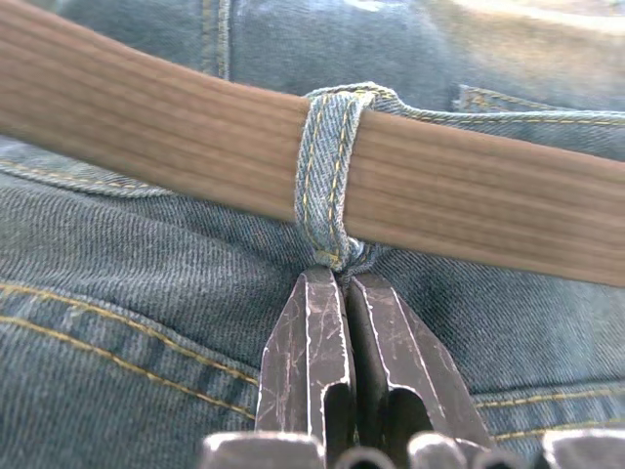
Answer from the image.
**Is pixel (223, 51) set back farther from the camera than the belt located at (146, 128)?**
Yes

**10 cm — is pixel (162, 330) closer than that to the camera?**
Yes

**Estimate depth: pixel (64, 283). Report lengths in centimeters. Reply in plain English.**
Pixel (64, 283) appears at a camera distance of 8.6 cm.

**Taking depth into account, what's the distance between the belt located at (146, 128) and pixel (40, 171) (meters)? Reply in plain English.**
The belt located at (146, 128) and pixel (40, 171) are 0.043 m apart.

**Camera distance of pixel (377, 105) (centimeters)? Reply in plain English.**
From the viewpoint of this photo, pixel (377, 105) is 9.8 cm away.

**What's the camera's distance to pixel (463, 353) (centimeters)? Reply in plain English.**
In this image, the depth of pixel (463, 353) is roughly 9.8 cm.

